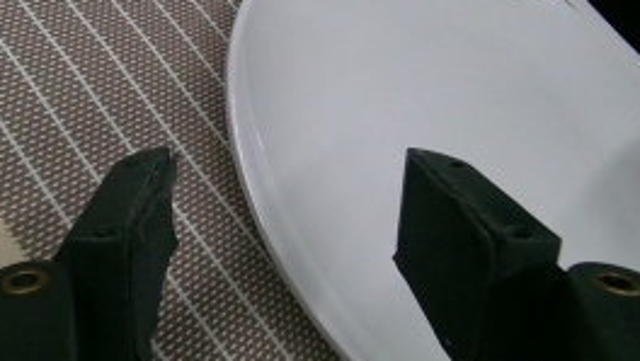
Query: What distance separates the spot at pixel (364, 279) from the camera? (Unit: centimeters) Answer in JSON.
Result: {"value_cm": 15.5}
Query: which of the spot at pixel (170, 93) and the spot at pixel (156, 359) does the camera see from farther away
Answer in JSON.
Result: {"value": "spot at pixel (170, 93)"}
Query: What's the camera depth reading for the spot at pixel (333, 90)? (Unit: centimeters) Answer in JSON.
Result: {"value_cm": 18.1}
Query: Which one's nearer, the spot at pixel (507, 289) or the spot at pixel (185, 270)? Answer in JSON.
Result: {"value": "spot at pixel (507, 289)"}
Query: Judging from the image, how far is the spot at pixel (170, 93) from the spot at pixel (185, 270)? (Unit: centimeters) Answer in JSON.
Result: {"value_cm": 5.5}
